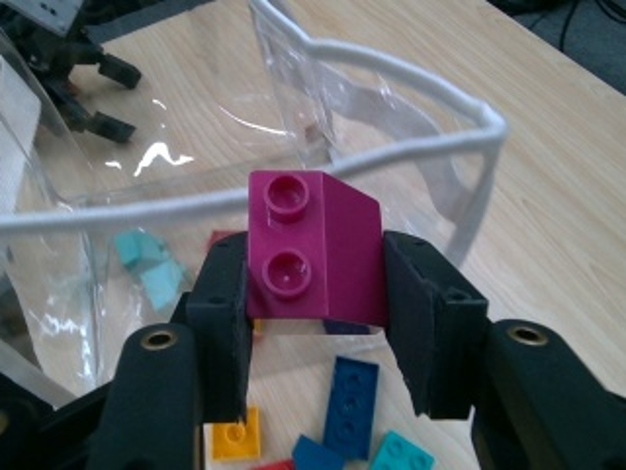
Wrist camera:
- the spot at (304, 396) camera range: 303 mm
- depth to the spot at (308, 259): 86 mm
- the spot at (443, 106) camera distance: 178 mm
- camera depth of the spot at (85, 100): 442 mm
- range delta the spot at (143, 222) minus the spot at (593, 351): -190 mm
